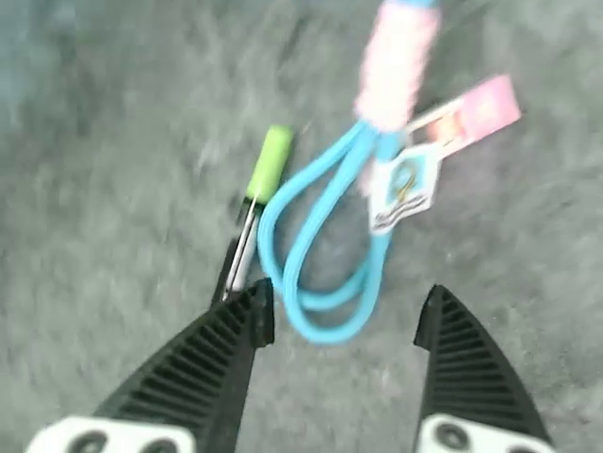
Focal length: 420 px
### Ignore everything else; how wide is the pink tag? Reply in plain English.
Just about 1.7 cm.

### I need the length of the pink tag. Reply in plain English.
My estimate is 3.2 cm.

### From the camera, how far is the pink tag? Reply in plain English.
Maybe 15.2 cm.

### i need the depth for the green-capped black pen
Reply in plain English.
15.1 cm or so.

